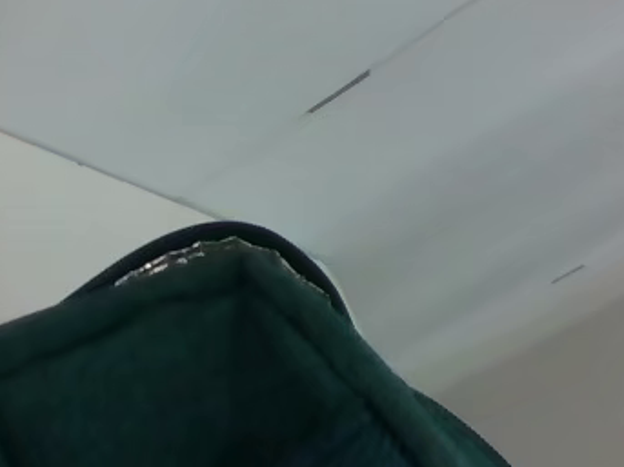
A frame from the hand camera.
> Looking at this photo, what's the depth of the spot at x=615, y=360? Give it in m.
1.527
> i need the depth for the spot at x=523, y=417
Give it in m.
1.555
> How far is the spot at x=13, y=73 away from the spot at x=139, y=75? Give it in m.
0.065
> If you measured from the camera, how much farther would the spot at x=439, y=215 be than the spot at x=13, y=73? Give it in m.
0.409
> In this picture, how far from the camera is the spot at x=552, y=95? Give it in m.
0.771
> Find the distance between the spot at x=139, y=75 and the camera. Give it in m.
0.535
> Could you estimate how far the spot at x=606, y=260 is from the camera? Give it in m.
1.291
